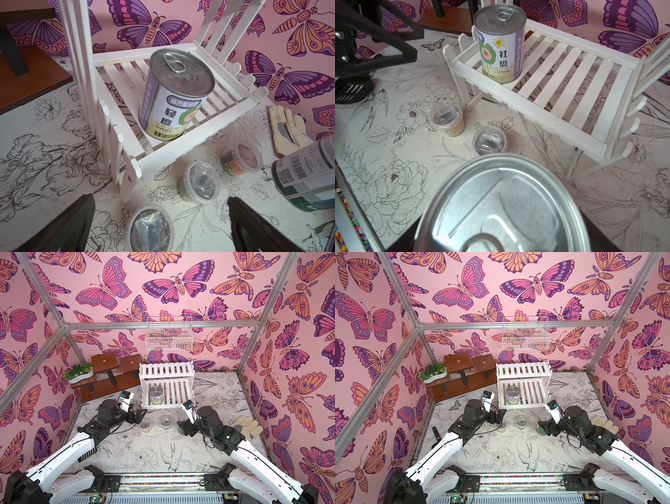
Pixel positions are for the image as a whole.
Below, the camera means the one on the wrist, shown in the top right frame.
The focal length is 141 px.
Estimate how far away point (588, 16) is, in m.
0.455
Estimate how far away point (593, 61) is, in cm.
27.3
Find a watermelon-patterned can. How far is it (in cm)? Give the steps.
Position in the image: (501, 207)
Endpoints: (429, 202), (574, 202)
Size in pixels = 574 - 429 = 145 px
True size ~ 6.9 cm
Distance from the camera = focal length * true size / size in pixels = 141 * 6.9 / 145 = 6.7 cm
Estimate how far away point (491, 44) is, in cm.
19.5
